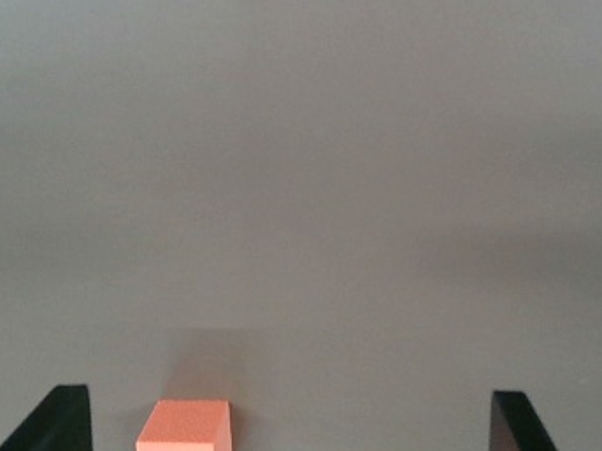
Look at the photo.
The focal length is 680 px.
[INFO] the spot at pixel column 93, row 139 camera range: 52.7 cm
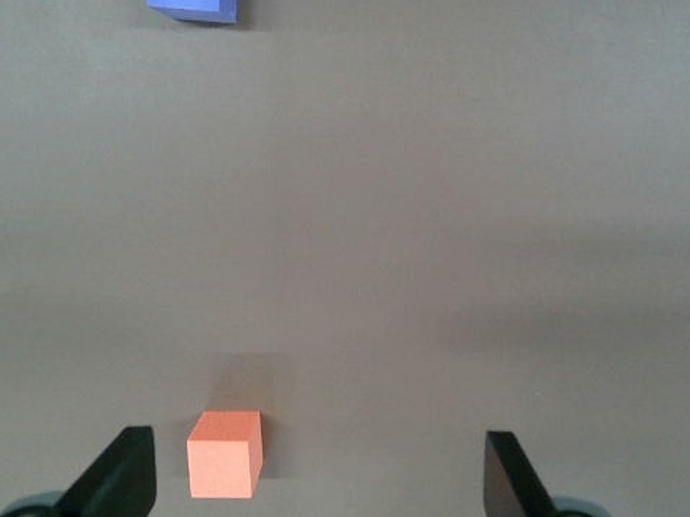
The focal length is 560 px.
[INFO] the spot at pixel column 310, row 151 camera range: 53.3 cm
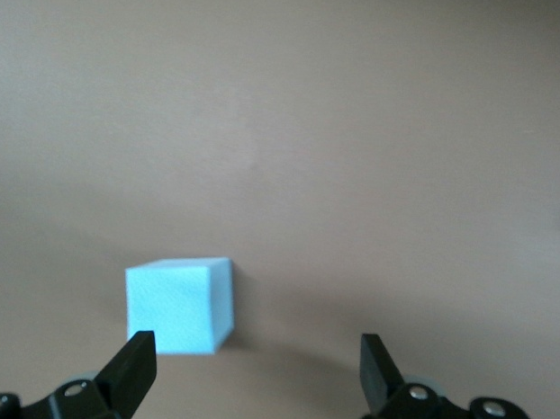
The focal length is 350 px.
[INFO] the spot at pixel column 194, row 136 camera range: 30.5 cm
